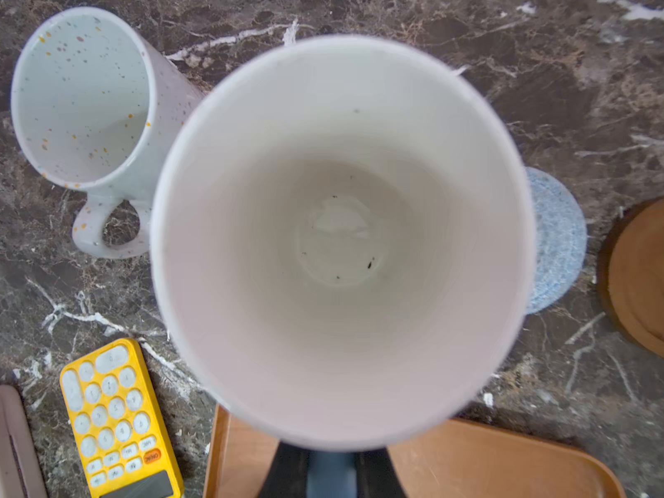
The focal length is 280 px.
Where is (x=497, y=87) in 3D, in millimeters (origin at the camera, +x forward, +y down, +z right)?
(216, -116, 127)

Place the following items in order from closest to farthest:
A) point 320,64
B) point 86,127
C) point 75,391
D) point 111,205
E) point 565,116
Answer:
point 320,64 → point 111,205 → point 86,127 → point 565,116 → point 75,391

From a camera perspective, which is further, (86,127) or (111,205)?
(86,127)

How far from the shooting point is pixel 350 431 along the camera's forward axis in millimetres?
61

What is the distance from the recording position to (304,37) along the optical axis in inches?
9.24

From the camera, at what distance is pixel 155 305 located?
0.25 meters

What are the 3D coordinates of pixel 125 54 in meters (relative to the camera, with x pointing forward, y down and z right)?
(0.172, -0.113, -0.128)

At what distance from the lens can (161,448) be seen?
238mm

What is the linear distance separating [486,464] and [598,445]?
0.270 ft

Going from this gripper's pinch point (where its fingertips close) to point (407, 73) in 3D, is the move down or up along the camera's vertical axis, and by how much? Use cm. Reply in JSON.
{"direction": "up", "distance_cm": 8.6}

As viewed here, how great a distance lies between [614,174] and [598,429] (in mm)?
177

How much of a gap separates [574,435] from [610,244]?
0.14 meters

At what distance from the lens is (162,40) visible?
9.91 inches

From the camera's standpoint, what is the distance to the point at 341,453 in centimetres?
6.5

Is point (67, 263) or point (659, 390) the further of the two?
point (67, 263)

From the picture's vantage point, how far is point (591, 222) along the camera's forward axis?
0.21 m

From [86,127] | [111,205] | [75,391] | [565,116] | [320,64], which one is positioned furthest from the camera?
[75,391]

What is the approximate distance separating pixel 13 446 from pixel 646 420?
53.5 centimetres

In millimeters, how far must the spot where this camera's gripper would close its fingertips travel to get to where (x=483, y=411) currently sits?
187

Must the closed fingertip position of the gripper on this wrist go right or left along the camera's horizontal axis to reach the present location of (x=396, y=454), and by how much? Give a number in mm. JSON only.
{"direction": "right", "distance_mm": 54}

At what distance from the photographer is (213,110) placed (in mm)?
60

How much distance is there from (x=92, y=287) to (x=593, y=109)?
0.44 meters

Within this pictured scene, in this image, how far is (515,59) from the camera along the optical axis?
0.21 meters

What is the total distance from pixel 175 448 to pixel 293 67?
1.028 feet

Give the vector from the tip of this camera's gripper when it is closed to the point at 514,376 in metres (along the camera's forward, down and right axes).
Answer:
(0.123, 0.041, 0.143)

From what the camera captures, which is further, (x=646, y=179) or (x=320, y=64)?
(x=646, y=179)

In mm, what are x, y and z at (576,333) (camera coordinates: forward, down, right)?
(212, 59, 183)
